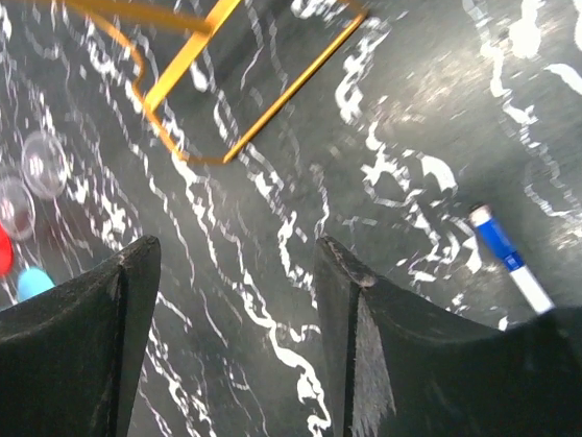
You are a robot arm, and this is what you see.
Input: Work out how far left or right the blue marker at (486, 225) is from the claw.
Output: right by 14.3 centimeters
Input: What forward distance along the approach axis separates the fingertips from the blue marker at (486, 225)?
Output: 7.0 centimeters
